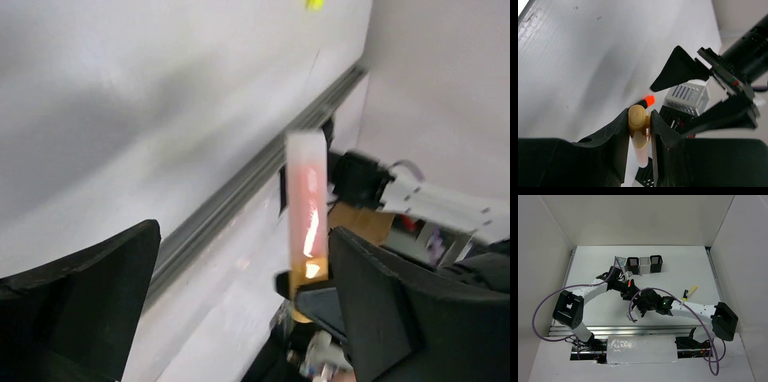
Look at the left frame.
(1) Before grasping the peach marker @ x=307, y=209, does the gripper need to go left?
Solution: Nope
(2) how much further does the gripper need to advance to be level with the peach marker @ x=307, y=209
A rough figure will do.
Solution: 0.03 m
